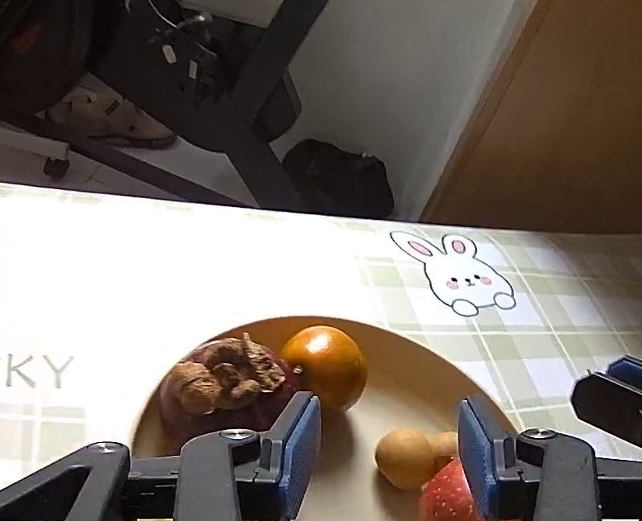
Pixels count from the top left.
| distance from camera to the spot at 371,460 | 281 millimeters |
| viewer distance to the spot at 2,448 | 233 millimeters |
| range to the spot at 18,314 | 289 millimeters |
| range offset the spot at 258,171 behind the spot at 508,326 | 653 millimeters |
| proximity winner the spot at 640,314 vs the spot at 347,335 | the spot at 347,335 |
